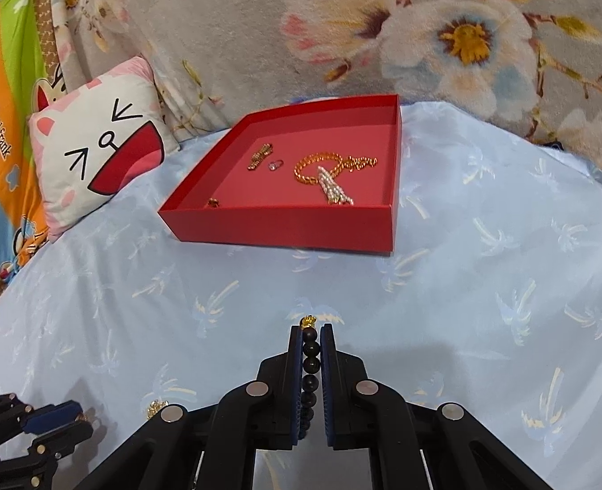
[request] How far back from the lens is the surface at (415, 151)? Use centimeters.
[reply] 29.5 cm
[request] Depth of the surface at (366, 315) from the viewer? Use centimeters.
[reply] 18.6 cm
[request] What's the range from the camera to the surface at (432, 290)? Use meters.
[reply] 0.186 m
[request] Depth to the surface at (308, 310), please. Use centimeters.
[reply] 20.0 cm
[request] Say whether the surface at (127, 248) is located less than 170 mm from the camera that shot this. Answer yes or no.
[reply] No
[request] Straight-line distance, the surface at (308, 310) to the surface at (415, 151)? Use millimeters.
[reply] 228 mm
